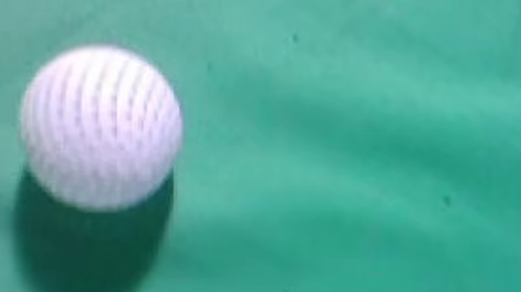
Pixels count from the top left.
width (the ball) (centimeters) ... 3.8
